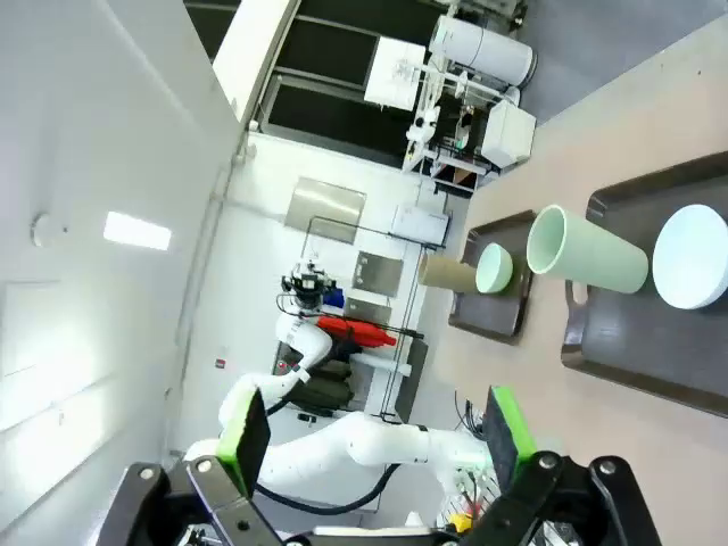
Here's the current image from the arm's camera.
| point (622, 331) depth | 49 centimetres |
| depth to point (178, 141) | 277 centimetres |
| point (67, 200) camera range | 162 centimetres |
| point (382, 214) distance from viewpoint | 455 centimetres |
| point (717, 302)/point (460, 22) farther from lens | point (460, 22) |
